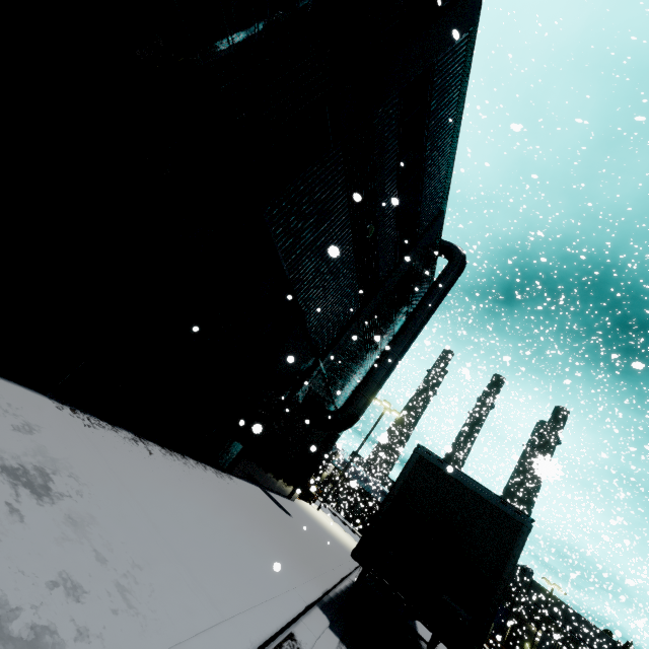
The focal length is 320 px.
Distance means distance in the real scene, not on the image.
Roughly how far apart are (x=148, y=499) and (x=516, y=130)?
21.6ft

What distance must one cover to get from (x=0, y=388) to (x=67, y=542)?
8.64 ft

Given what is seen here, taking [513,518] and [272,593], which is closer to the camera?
[272,593]

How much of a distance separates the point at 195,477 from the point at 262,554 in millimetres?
2288

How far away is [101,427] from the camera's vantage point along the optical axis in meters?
5.62

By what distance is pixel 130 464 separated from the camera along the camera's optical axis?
5.07m

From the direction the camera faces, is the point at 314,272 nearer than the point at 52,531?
No

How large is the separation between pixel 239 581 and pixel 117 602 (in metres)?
2.37

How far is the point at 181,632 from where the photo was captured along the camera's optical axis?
2.74m

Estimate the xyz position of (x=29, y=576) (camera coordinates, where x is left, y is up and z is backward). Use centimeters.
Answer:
(195, -167, -215)

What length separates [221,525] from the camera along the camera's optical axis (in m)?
5.79

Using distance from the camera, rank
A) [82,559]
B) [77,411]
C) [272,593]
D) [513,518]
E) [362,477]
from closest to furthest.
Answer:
[82,559]
[272,593]
[77,411]
[513,518]
[362,477]

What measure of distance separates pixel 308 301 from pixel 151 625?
326 inches

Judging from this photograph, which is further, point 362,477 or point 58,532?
point 362,477

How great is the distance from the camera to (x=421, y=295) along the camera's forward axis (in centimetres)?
2055

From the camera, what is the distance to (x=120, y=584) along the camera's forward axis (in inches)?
106

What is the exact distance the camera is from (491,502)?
696 centimetres

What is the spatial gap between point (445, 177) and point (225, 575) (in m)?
15.9

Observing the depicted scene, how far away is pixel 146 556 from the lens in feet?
10.8

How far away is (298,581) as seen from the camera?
20.7 feet

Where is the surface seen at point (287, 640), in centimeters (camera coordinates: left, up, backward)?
(50, -431, -443)

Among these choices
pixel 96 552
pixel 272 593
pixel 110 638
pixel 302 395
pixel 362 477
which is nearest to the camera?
pixel 110 638

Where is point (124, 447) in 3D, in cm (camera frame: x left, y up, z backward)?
(343, -211, -556)
